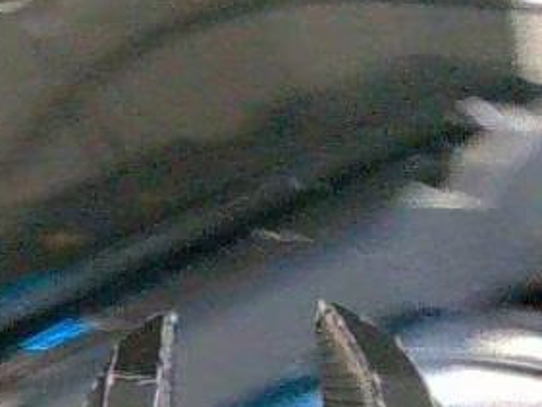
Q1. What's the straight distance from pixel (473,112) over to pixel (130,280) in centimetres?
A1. Approximately 21 cm

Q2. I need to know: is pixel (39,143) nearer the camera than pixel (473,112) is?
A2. Yes

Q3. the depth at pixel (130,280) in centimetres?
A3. Approximately 37 cm

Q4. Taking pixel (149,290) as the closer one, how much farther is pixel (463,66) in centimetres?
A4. Approximately 7 cm

